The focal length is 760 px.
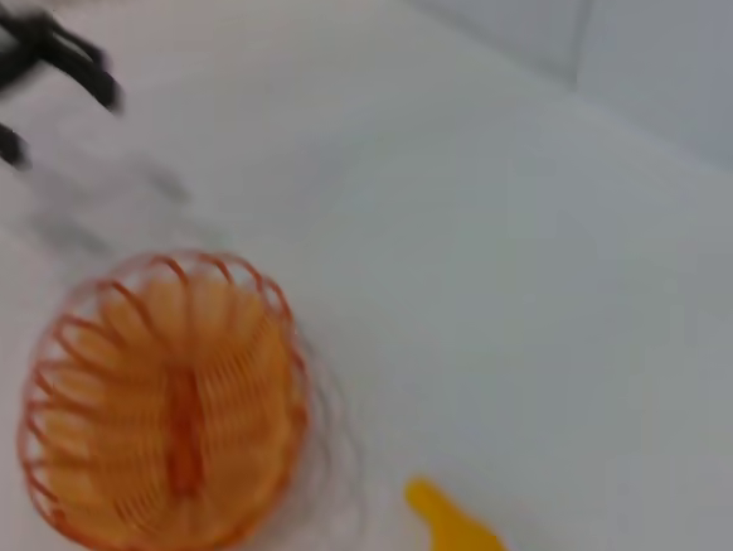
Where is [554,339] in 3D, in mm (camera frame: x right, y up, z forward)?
(102, -35, 410)

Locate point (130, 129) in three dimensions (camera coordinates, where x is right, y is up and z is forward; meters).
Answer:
(-0.188, 0.117, 0.617)

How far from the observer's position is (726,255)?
454 mm

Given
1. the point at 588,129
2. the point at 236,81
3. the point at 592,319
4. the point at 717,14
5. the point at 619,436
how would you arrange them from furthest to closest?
the point at 236,81 → the point at 588,129 → the point at 717,14 → the point at 592,319 → the point at 619,436

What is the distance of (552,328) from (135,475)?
22.5cm

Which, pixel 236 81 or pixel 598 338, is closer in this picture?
pixel 598 338

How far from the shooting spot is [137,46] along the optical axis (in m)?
0.737

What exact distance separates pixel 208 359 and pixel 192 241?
122 millimetres

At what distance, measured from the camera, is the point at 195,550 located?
0.292 m

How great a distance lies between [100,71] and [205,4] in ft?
1.306

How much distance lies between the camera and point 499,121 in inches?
23.25

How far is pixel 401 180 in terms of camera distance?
537 millimetres

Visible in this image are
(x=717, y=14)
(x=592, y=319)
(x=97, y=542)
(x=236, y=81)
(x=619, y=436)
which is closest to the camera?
(x=97, y=542)

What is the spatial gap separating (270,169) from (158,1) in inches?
14.48

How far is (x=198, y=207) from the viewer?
1.737 ft

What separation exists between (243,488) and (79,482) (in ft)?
0.230

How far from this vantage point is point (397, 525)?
1.096 feet

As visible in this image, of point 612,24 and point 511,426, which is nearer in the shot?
point 511,426

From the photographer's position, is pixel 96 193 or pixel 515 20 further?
pixel 515 20

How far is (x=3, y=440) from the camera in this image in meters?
0.390

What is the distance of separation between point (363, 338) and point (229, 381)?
0.077 meters

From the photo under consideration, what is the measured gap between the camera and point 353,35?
2.380 feet

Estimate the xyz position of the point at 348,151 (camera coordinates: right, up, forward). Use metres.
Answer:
(-0.014, 0.092, 0.571)
